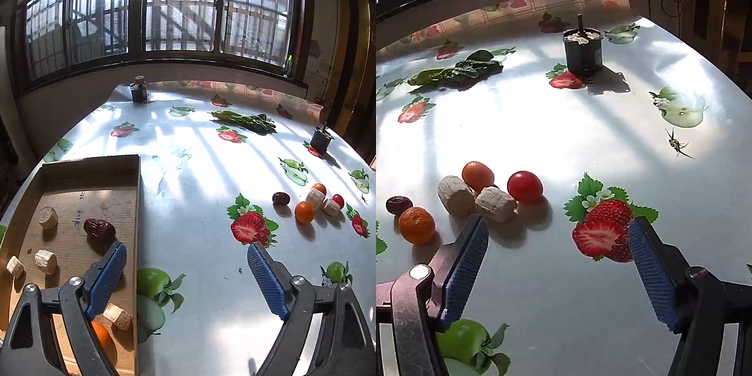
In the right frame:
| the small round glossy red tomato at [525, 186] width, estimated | 3.2 centimeters |
